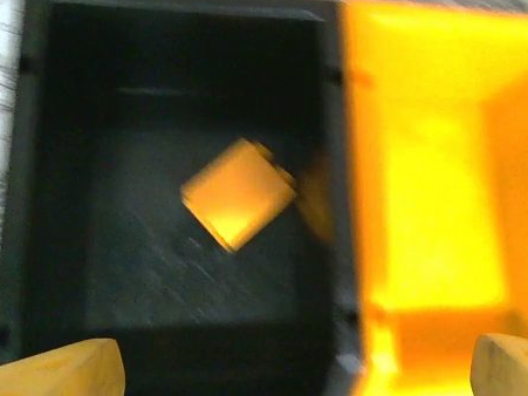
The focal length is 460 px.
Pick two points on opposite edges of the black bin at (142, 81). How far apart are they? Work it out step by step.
Physical span ≈ 11.5 cm
Opposite edges: (5, 211), (351, 238)
Span in the image = √((351 − 5)² + (238 − 211)²) = 347 px
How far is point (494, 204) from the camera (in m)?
0.26
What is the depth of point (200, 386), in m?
0.21
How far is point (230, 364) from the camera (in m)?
0.22
